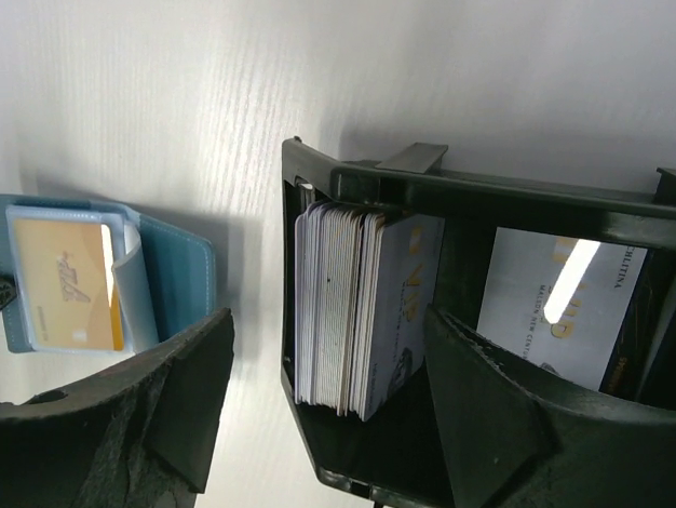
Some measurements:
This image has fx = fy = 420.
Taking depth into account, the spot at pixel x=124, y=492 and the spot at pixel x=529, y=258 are 6 inches apart.
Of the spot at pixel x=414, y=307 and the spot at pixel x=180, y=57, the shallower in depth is the spot at pixel x=414, y=307.
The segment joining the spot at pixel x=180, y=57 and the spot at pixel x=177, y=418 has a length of 7 inches.
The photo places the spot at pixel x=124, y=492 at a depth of 3 inches.
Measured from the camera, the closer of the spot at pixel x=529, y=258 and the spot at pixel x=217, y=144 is the spot at pixel x=529, y=258.
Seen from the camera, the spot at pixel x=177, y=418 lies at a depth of 4 inches.
